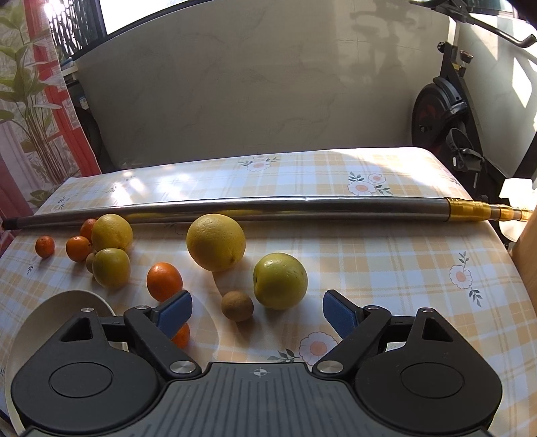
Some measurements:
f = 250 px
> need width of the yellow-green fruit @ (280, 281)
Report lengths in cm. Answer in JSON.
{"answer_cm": 4}
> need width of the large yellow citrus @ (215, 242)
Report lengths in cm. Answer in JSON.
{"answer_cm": 5}
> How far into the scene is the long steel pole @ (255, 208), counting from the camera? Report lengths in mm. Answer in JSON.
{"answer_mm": 286}
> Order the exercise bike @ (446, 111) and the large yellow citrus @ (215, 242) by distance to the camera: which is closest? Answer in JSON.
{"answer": "large yellow citrus"}
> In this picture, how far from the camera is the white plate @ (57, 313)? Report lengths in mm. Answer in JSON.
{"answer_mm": 218}
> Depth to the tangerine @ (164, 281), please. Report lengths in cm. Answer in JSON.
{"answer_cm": 22}
